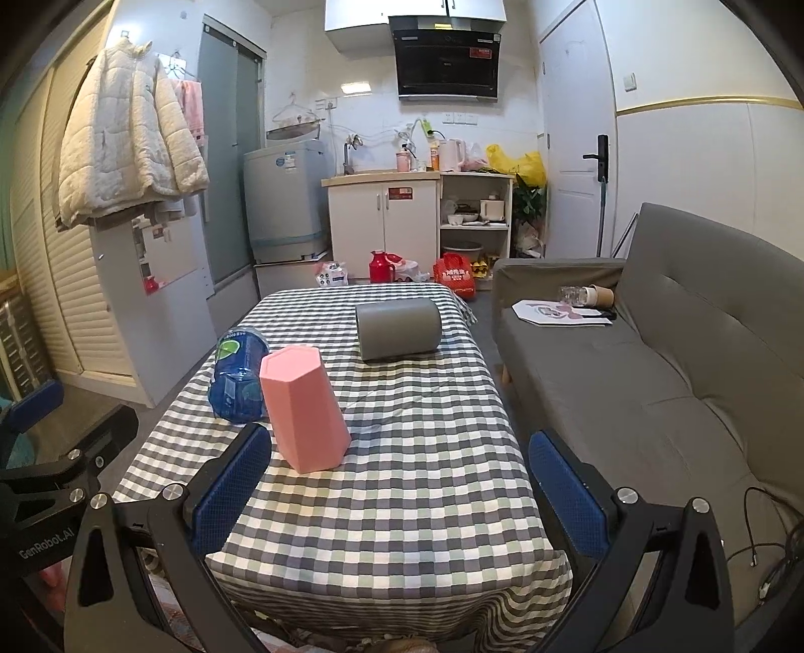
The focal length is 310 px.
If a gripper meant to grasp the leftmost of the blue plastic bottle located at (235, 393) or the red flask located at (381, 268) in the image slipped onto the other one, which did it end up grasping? the red flask
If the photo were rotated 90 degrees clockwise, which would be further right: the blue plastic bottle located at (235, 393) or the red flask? the red flask
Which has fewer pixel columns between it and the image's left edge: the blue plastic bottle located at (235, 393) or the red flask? the blue plastic bottle
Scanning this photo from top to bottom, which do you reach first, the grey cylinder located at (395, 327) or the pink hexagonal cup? the grey cylinder
